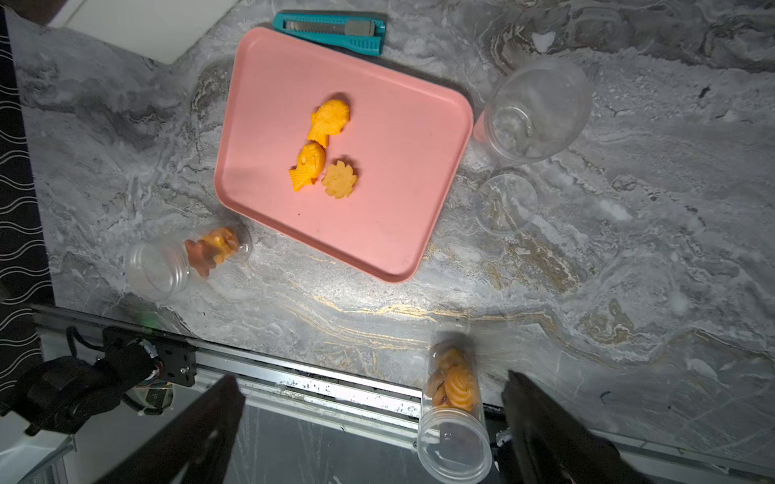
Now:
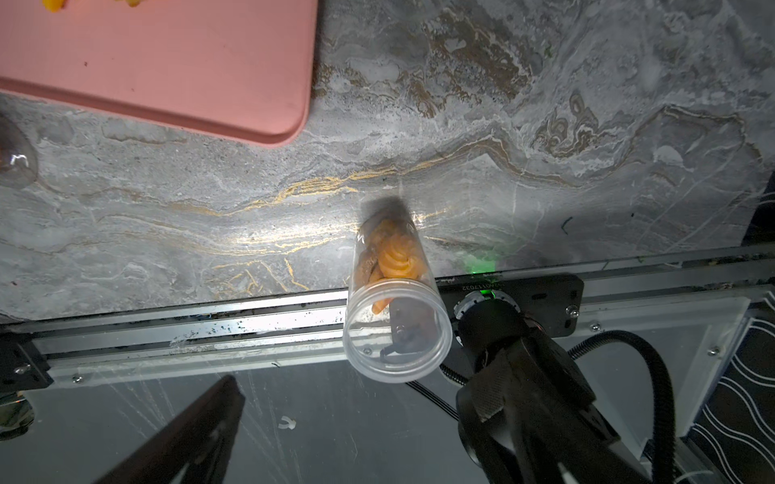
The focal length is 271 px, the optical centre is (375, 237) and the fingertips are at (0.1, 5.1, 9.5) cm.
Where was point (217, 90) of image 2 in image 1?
[364, 242]
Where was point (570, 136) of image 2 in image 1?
[609, 329]
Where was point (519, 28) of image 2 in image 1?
[570, 252]
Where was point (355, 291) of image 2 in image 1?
[428, 407]
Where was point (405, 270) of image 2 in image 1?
[463, 398]
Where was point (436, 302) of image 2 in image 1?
[483, 435]
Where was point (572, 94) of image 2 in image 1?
[611, 301]
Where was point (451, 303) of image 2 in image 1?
[494, 430]
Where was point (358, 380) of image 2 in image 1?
[402, 469]
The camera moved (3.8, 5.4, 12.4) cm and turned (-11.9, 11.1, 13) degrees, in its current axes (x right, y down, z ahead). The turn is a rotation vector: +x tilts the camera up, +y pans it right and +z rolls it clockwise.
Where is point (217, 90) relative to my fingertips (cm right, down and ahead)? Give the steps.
Match in image 1: (364, 242)
Lens distortion: small, but non-square pixels can throw off triangulation
Estimated depth ≈ 21.5 cm
Right of the camera ≈ -12.6 cm
Down from the camera ≈ -10.9 cm
Offset = (right, down, depth) - fingertips = (-12.6, -10.9, 21.5) - (0.1, 5.1, 9.5) = (-12.7, -16.0, 12.0) cm
Between the fingers? no
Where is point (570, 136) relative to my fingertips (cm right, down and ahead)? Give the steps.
Match in image 1: (609, 329)
Lens distortion: small, but non-square pixels can throw off triangulation
Estimated depth ≈ 23.0 cm
Right of the camera ≈ 16.6 cm
Down from the camera ≈ -8.0 cm
Offset = (right, down, depth) - fingertips = (16.6, -8.0, 23.0) - (0.1, 5.1, 9.5) = (16.5, -13.1, 13.5) cm
Between the fingers? no
